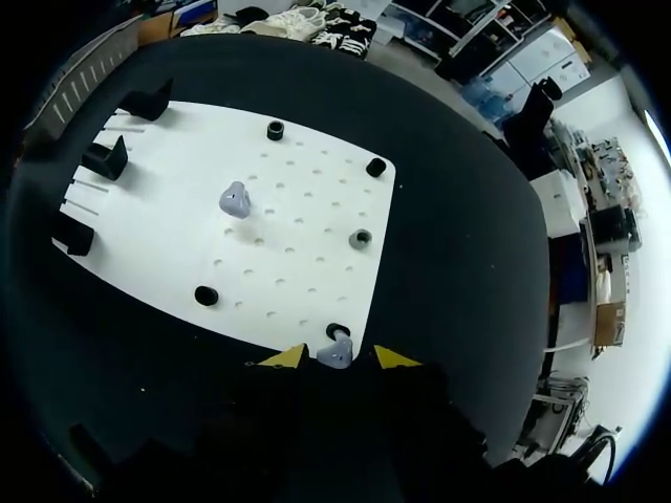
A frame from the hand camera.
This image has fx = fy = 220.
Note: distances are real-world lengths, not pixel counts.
distance from the point at <173, 253> to the point at <462, 284> is roughly 23.2 centimetres
From the camera's viewpoint, the farther of the point at <452, 268> and the point at <450, 157> is the point at <450, 157>.
Measured point to point, the point at <452, 268> and the point at <433, 146> are 13.6 centimetres apart.
When the point at <462, 284> and the point at <272, 230> are compared by camera distance, the farther is the point at <462, 284>.
The distance from the point at <450, 335> to the point at <272, 230> is 16.8 centimetres.
In camera coordinates, the point at <173, 253> has a depth of 10.9 centimetres.
